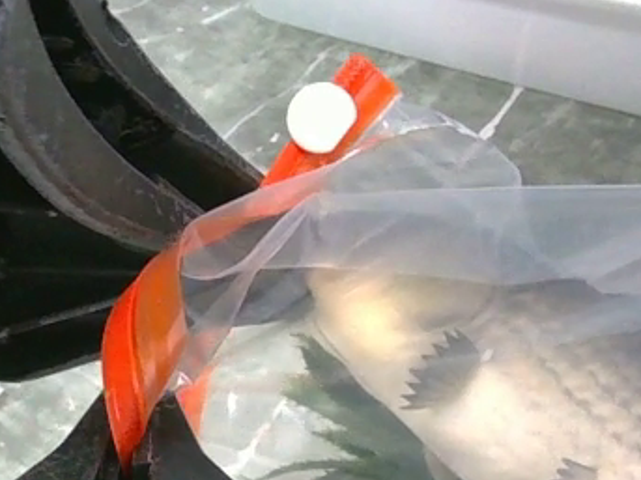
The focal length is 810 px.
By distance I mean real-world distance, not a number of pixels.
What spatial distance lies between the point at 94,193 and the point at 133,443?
45 mm

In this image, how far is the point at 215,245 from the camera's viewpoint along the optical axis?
16.5 centimetres

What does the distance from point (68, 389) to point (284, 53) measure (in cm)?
23.9

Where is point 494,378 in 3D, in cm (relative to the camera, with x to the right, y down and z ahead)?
(3.5, 2.9, 17.6)

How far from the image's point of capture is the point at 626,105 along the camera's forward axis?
16.80 inches

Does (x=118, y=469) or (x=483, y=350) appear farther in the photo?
(x=483, y=350)

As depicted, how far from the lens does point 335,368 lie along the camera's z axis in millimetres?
175

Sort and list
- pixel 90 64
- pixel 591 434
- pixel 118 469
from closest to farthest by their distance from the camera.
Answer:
pixel 118 469
pixel 90 64
pixel 591 434

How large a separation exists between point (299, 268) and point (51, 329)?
0.182 feet

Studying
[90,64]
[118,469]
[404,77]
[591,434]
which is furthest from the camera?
[404,77]

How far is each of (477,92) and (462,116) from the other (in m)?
0.015

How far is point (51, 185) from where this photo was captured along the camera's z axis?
123 millimetres

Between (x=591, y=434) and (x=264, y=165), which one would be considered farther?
(x=264, y=165)

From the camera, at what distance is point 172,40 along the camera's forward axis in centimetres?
52.4

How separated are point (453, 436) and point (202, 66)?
1.252 feet

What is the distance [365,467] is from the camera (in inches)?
6.81

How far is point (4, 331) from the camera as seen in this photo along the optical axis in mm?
159

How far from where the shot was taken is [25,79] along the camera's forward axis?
112 mm

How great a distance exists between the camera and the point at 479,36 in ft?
1.357

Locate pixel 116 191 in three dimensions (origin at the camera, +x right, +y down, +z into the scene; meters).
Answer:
(-0.036, -0.009, 0.140)

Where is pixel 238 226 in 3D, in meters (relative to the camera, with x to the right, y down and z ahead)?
(-0.017, -0.003, 0.168)

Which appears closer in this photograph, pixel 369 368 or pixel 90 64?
pixel 90 64

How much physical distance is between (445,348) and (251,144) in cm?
32.1
